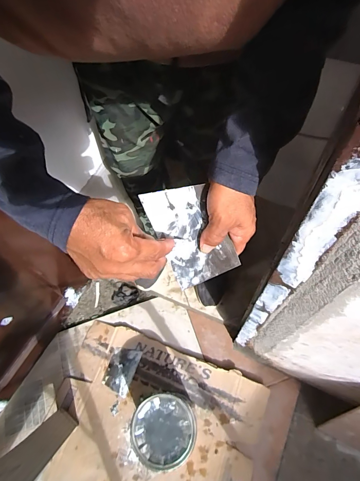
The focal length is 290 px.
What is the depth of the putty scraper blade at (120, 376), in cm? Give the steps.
Edge pixels: (136, 349), (118, 396)
Real size ≈ 16.8 cm
Size in the image = sqrt((136 - 118)^2 + (396 - 349)^2) = 50 px
Depth = focal length * real size / size in the image = 290 * 16.8 / 50 = 97.4 cm
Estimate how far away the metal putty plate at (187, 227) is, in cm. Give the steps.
Edge pixels: (170, 189), (210, 279)
Real size ≈ 13.2 cm
Size in the image = sqrt((210 - 170)^2 + (279 - 189)^2) = 98 px
Depth = focal length * real size / size in the image = 290 * 13.2 / 98 = 39.1 cm
